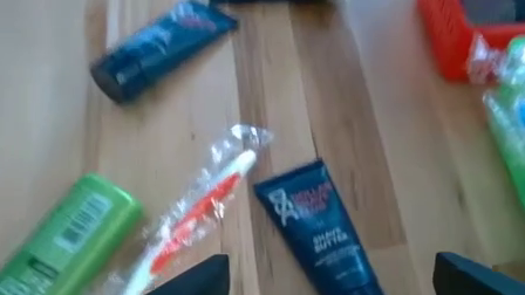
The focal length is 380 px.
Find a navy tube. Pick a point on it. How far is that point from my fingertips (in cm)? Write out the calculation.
Where the fingertips would meet: at (340, 266), depth ≈ 10.9 cm
Navy tube: at (324, 245), depth ≈ 19.6 cm
Forward = object depth - fingertip depth = 19.6 - 10.9 = 8.7 cm
Right of the fingertips ≈ 0.0 cm
Down from the fingertips ≈ 0.4 cm
Distance = √(forward² + right² + down²) = √(8.7² + 0.0² + 0.4²) = 8.7 cm
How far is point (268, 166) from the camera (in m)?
0.234
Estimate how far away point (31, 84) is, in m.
0.248
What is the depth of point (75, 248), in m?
0.186
